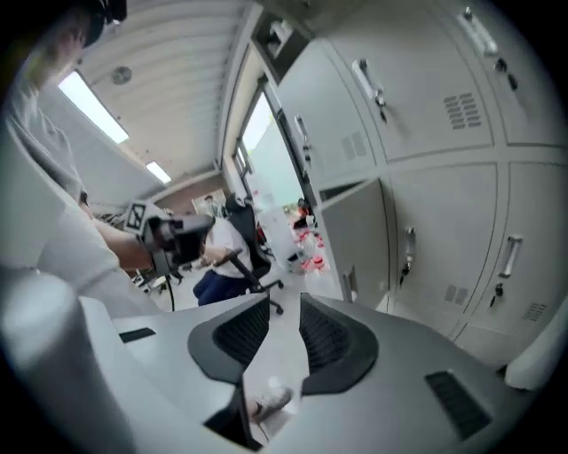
What's the camera's distance to the ajar door at column 355, row 234? Measure in mm. The camera is 274 mm from the ajar door at column 355, row 234.
the surface at column 180, row 181 further from lens than the surface at column 309, row 105
(yes/no) yes
Guess how far the surface at column 387, row 128 is from the lens. Measure in mm. Roughly 233 mm from the viewpoint.
From where this photo was taken, how far away is the surface at column 398, row 309? Measure in mm. Roughly 405 mm.
What distance separates the surface at column 249, row 135 from the camera? Measure in mm. 2423 mm, roughly.
